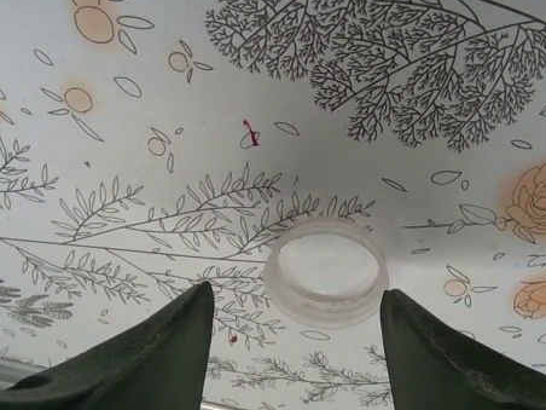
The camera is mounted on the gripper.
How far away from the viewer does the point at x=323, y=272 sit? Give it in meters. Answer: 0.167 m
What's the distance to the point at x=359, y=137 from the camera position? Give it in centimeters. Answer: 13.9 cm
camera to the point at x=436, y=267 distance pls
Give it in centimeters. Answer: 15.7 cm
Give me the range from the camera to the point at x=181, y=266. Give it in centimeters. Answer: 17.8 cm
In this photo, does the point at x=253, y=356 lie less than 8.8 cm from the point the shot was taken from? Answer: no
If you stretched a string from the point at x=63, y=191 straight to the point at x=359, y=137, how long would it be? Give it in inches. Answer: 4.1 in
